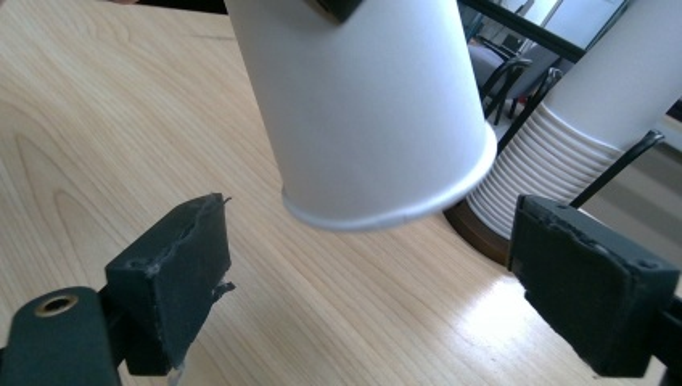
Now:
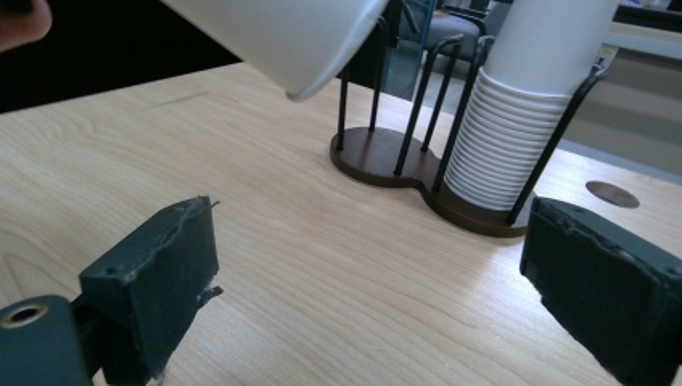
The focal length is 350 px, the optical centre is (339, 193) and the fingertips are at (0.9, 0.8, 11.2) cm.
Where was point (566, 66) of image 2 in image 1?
[629, 120]
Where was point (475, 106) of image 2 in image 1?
[524, 134]
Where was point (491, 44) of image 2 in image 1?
[558, 78]
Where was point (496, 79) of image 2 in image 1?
[555, 113]
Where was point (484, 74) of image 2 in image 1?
[544, 105]
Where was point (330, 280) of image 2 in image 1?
[343, 260]
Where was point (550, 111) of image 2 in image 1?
[599, 160]
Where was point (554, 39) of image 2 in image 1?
[628, 90]
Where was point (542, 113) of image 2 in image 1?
[591, 159]
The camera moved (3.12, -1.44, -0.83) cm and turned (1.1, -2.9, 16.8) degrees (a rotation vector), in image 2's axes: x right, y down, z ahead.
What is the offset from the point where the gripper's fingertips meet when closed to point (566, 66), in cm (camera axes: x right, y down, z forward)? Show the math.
Match in image 1: (629, 120)
Lens distortion: small
With the camera's turn undone = (629, 120) rotated by (-1.1, 2.9, -16.8) degrees = (624, 38)
Disparity in x = 624 - 566 = 58 px
Pixels from centre = 624 - 339 = 285 px
Depth = (focal length · move right - pixels from centre · move ahead) / disparity = (350 · 3.12 - 285 · (-0.83)) / 58 = (1092 - (-236.55)) / 58 = 1328.55 / 58 = 22.9 cm
Right of the camera ≈ 15.1 cm
Down from the camera ≈ -8.4 cm
Offset = (right, down, depth) - fingertips = (15.1, -8.4, 22.9) - (0.9, 0.8, 11.2) = (14.2, -9.2, 11.7) cm
Would closing now pinch that exact spot? no
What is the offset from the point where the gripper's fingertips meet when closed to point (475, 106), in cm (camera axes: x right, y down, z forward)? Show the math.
Match in image 1: (524, 134)
Lens distortion: small
With the camera's turn undone = (524, 134) rotated by (-1.1, 2.9, -16.8) degrees = (521, 85)
Disparity in x = 521 - 475 = 46 px
Pixels from centre = 521 - 339 = 182 px
Depth = (focal length · move right - pixels from centre · move ahead) / disparity = (350 · 3.12 - 182 · (-0.83)) / 46 = (1092 - (-151.06)) / 46 = 1243.06 / 46 = 27.0 cm
Right of the camera = (x - centre x) · depth / focal length = (475 - 339) · 27.0 / 350 = 10.5 cm
Down from the camera = (y - centre y) · depth / focal length = (106 - 193) · 27.0 / 350 = -6.7 cm
Offset = (right, down, depth) - fingertips = (10.5, -6.7, 27.0) - (0.9, 0.8, 11.2) = (9.6, -7.5, 15.8) cm
Would closing now pinch that exact spot? no
